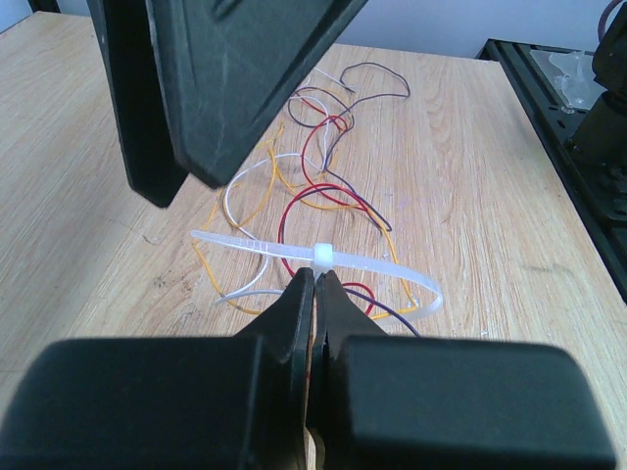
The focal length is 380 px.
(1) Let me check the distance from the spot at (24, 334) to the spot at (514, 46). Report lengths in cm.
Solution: About 73.1cm.
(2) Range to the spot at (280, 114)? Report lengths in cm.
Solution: About 43.2cm.
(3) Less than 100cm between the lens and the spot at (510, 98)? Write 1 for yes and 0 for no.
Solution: 1
